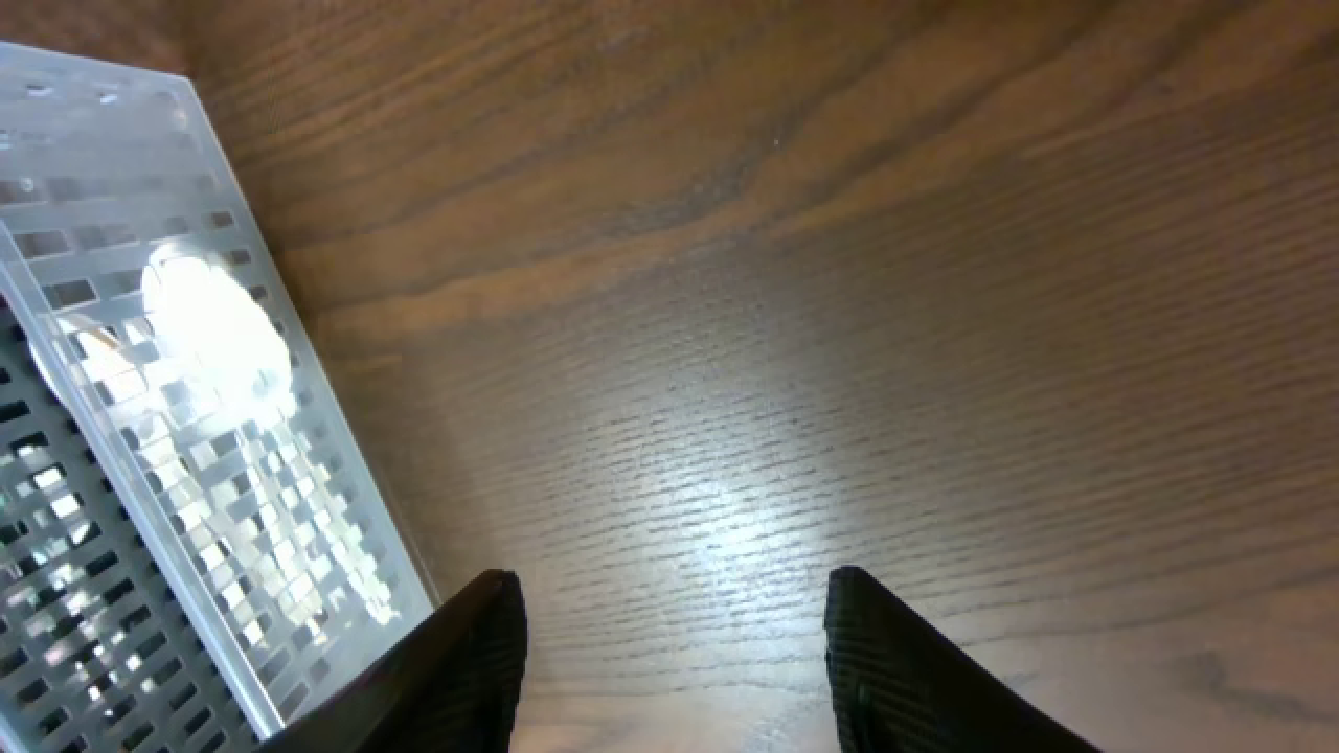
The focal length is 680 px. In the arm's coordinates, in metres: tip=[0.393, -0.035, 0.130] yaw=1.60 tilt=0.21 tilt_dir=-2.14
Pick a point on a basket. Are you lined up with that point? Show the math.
Basket: at (126, 482)
Spot straight below the gripper: (740, 352)
Gap right in the picture: about -0.167 m
Gap up in the picture: about -0.026 m
Picture right, in the arm's axes = (cos(yaw), sin(yaw)) = (cos(1.60), sin(1.60)) = (-0.029, 1.000)
Picture up, in the arm's axes = (-sin(yaw), cos(yaw)) = (-1.000, -0.029)
Move = gap right * picture right + gap up * picture up = -0.167 * (-0.029, 1.000) + (-0.026) * (-1.000, -0.029) = (0.031, -0.166) m
Target = tip + move = (0.393, -0.035) + (0.031, -0.166) = (0.424, -0.201) m
Length of the move = sqrt(0.031^2 + (-0.166)^2) = 0.169 m
Lined up (within 0.02 m)? 0.169 >= 0.02, so no
